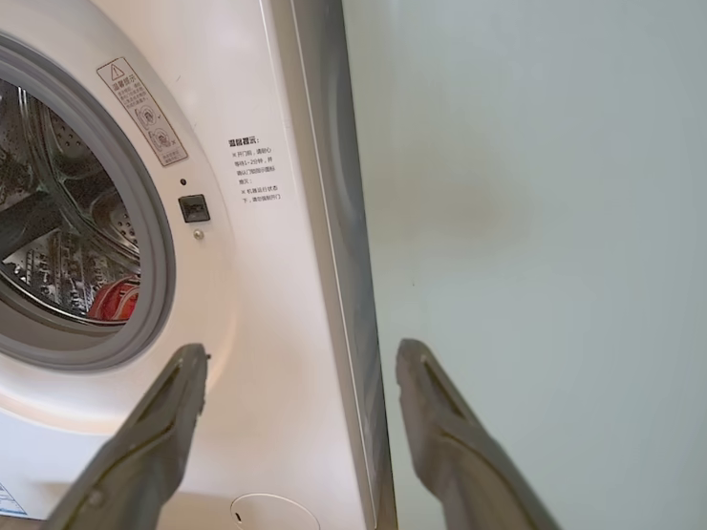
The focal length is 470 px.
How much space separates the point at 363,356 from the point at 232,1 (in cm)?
29.6

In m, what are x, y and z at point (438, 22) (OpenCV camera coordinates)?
(0.050, -0.143, 0.285)

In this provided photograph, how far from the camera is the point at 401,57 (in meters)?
0.295

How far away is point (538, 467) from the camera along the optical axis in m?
0.452

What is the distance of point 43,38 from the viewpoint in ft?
1.014

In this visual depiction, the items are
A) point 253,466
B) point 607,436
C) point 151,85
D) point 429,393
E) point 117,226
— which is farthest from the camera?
point 117,226

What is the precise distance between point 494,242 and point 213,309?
0.797 feet

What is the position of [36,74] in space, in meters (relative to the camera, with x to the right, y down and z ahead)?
(-0.235, -0.143, 0.322)

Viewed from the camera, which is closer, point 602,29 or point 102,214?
point 602,29

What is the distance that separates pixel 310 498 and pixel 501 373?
25.9 cm

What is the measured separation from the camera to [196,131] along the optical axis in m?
0.317

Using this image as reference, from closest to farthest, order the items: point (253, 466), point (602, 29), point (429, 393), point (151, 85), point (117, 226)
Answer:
point (429, 393), point (602, 29), point (151, 85), point (253, 466), point (117, 226)

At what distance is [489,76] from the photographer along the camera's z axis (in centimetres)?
29.7

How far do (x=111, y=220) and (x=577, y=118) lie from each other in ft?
2.212

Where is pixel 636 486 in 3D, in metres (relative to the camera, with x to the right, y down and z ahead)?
(0.264, 0.208, 0.453)

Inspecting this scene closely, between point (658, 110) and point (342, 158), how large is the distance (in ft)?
0.640

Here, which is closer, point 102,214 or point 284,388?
point 284,388

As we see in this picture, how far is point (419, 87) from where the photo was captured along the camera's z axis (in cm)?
30.2

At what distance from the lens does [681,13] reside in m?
0.276

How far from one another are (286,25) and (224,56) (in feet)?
0.142

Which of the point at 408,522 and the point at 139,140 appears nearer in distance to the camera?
the point at 139,140

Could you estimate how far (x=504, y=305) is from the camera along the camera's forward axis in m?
0.371

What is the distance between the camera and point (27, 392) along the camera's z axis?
0.505 m
